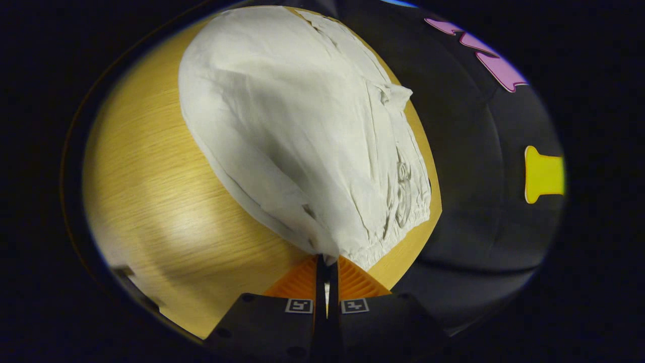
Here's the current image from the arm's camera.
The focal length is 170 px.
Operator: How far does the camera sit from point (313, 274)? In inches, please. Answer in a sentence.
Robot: The estimated depth of point (313, 274) from the camera is 4.0 inches.
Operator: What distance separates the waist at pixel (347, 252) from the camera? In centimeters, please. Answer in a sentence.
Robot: In this image, the depth of the waist at pixel (347, 252) is roughly 15.1 centimeters.
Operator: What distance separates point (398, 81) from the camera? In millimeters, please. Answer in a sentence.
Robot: From the viewpoint of this photo, point (398, 81) is 394 millimeters away.
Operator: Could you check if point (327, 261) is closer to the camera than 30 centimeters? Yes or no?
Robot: Yes
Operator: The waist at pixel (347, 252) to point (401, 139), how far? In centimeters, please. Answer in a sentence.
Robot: The distance from the waist at pixel (347, 252) to point (401, 139) is 24.1 centimeters.
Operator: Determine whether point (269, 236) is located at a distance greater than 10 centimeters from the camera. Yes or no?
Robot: Yes
